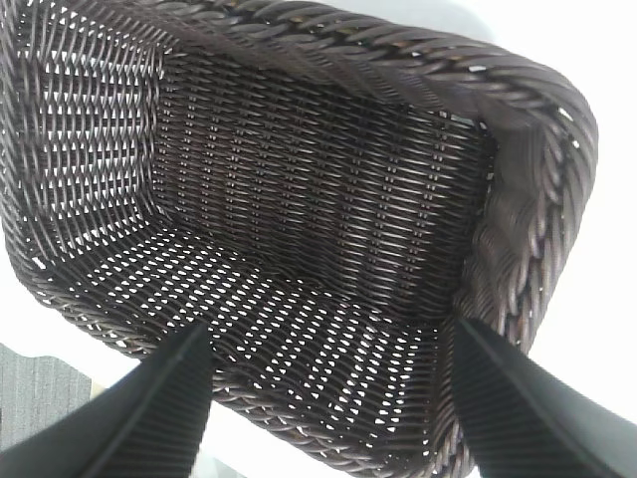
The segment joining the surface at x=304, y=425 and the surface at x=282, y=460 has a length of 0.150 metres.
Measured from the camera, the surface at x=592, y=184 is 0.168 metres away.
The image puts the surface at x=123, y=155 at a depth of 0.347 metres.
Comparing how far the surface at x=304, y=425 and the surface at x=153, y=196 are from the camera, the farther is the surface at x=153, y=196.
The distance between the lens and the surface at x=570, y=42 is 0.254 metres.
The camera depth at the surface at x=282, y=460 is 0.373 metres.
The distance between the lens and the surface at x=3, y=287 is 0.464 metres.
